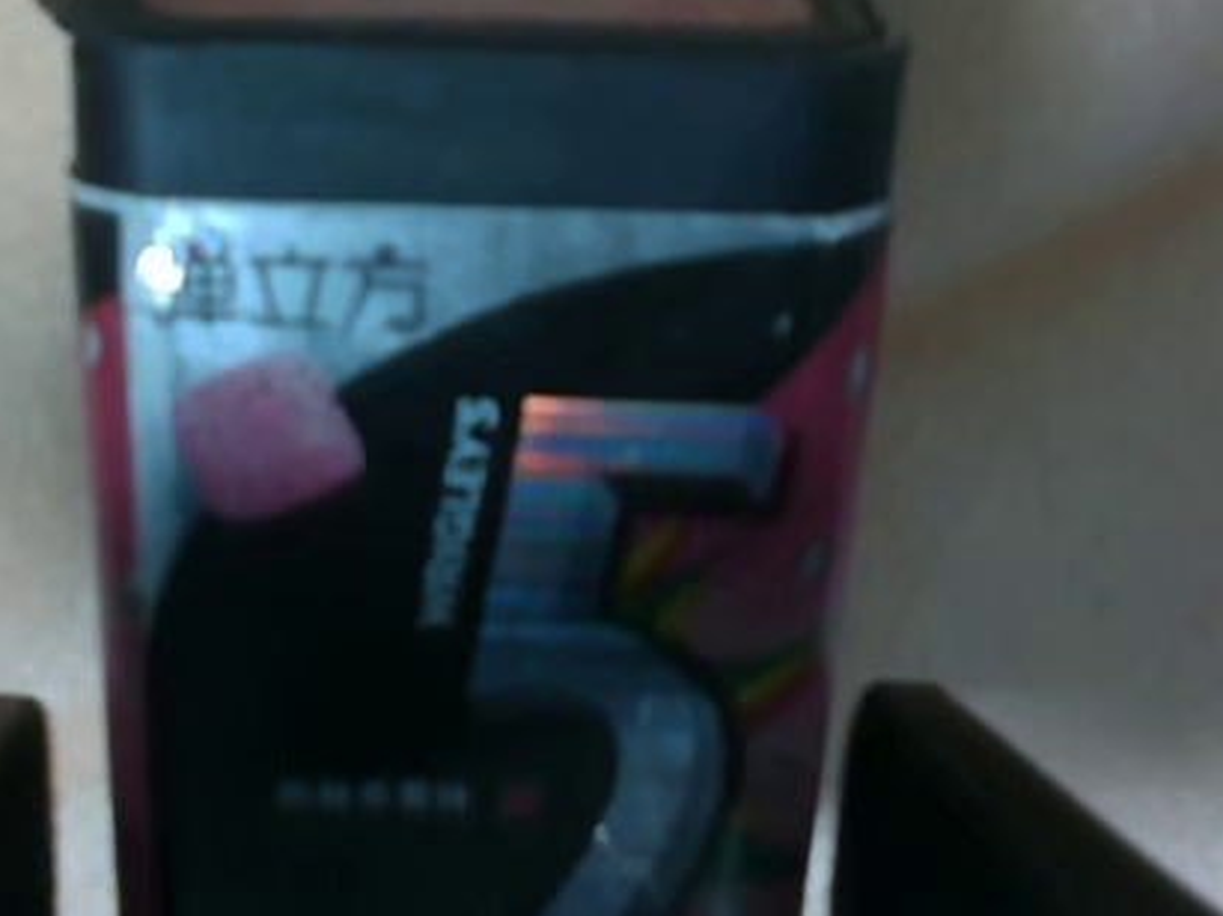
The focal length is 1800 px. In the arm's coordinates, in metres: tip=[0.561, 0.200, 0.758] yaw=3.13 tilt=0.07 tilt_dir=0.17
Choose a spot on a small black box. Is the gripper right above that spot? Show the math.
Small black box: at (471, 551)
Spot straight below the gripper: (431, 819)
Offset right in the picture: about 0.003 m
Offset up in the picture: about 0.029 m
Picture right, in the arm's axes = (cos(yaw), sin(yaw)) = (cos(3.13), sin(3.13)) = (-1.000, 0.012)
Picture up, in the arm's axes = (-sin(yaw), cos(yaw)) = (-0.012, -1.000)
Move = offset right * picture right + offset up * picture up = 0.003 * (-1.000, 0.012) + 0.029 * (-0.012, -1.000) = (-0.003, -0.029) m
New position = tip + move = (0.561, 0.200) + (-0.003, -0.029) = (0.558, 0.171) m
Distance to move = sqrt((-0.003)^2 + (-0.029)^2) = 0.029 m
Lined up (within 0.02 m)? 0.029 >= 0.02, so no
